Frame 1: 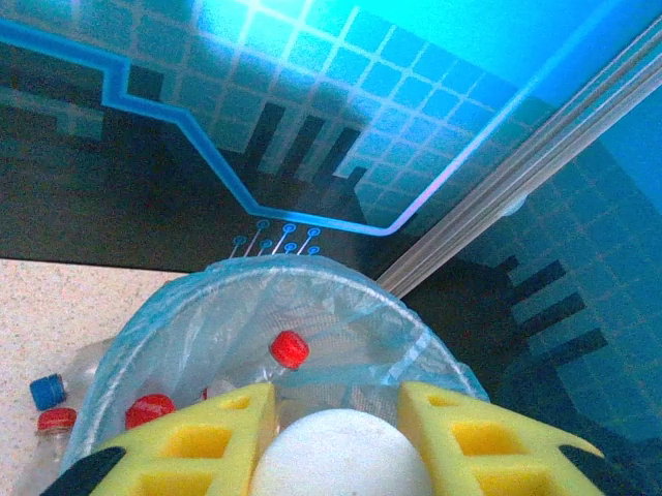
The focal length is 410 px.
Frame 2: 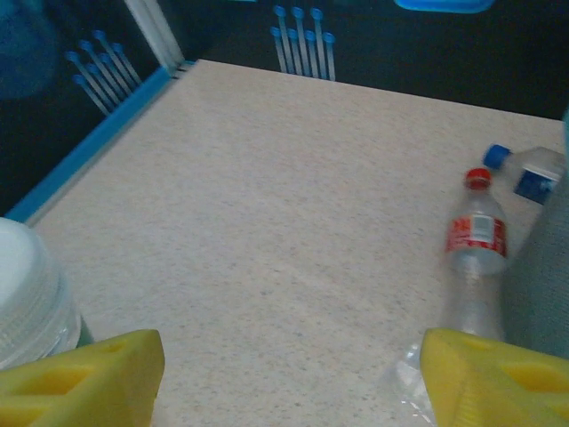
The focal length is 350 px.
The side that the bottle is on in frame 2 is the right.
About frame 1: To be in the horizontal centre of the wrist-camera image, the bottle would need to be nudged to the right.
